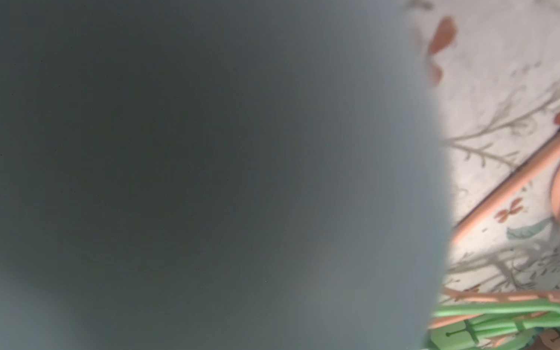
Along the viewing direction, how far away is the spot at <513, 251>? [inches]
Looks like 4.6 in.
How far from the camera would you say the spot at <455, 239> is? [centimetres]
About 9.5 cm from the camera.
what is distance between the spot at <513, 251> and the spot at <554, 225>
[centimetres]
I get 1.9 cm.
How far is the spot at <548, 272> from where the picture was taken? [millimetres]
That's 154 mm.
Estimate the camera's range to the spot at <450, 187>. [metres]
It's about 0.077 m away.
